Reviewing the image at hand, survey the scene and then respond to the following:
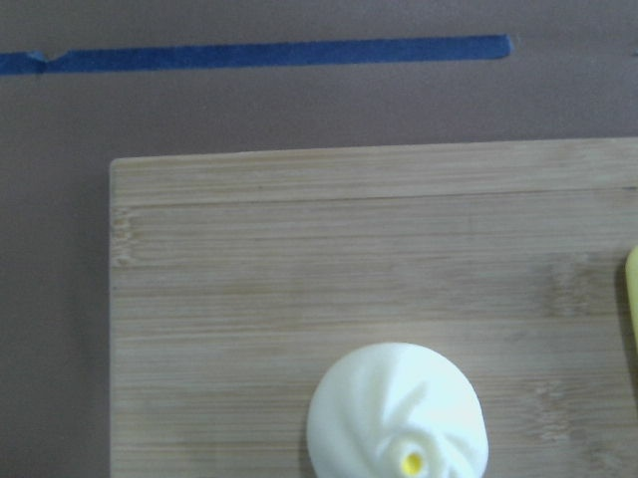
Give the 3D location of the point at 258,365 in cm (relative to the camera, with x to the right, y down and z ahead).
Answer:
(-2.2, 4.7, 16.8)

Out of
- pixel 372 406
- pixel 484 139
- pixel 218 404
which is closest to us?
pixel 372 406

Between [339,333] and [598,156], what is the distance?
11.6cm

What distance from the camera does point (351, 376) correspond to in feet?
0.473

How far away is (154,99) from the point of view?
19.2 centimetres

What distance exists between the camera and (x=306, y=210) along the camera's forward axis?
171mm

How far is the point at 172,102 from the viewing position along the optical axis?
19.2 centimetres

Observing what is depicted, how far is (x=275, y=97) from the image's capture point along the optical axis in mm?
191

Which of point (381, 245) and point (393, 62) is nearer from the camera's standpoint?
point (381, 245)

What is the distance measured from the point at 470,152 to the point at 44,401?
194 millimetres

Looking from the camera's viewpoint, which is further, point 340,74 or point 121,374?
point 340,74

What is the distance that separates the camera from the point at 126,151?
19.1 cm

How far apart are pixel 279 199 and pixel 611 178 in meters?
0.122

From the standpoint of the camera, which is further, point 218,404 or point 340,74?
point 340,74

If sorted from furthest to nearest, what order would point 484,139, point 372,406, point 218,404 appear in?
point 484,139 > point 218,404 > point 372,406

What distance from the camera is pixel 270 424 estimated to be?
166mm

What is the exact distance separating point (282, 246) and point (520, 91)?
0.381ft

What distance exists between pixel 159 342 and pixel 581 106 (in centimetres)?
19.0

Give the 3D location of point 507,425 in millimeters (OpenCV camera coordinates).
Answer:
(67, 67, 164)

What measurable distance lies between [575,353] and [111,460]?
17.3 cm

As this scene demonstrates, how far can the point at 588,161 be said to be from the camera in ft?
0.557

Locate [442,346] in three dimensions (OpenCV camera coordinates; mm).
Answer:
(44, 39, 166)

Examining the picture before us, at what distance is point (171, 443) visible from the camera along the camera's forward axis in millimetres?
167
